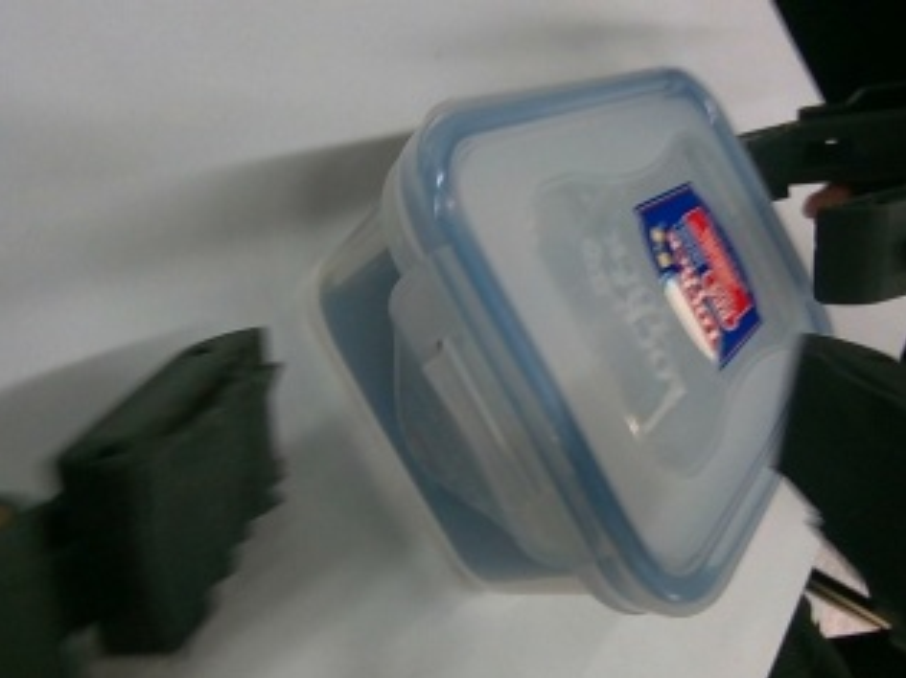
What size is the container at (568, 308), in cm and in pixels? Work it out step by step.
True size ≈ 9.2 cm
Edges: (455, 102), (726, 576)
Apparent size = √((726 - 455)² + (576 - 102)²) = 546 px
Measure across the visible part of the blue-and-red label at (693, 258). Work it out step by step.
True size ≈ 3.7 cm
Edges: (665, 193), (735, 351)
Apparent size = √((735 - 665)² + (351 - 193)²) = 173 px
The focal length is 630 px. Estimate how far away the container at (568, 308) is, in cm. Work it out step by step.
Distance = focal length × true size / apparent size = 630 × 9.2 / 546 = 10.6 cm
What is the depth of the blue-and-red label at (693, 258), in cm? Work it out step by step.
Distance = focal length × true size / apparent size = 630 × 3.7 / 173 = 13.5 cm
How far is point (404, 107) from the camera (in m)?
0.167
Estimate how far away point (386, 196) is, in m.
0.095
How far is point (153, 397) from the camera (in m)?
0.073
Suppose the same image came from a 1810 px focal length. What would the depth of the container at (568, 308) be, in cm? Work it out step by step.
Distance = focal length × true size / apparent size = 1810 × 9.2 / 546 = 30.5 cm
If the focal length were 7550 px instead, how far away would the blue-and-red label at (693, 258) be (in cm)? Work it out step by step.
Distance = focal length × true size / apparent size = 7550 × 3.7 / 173 = 161.5 cm
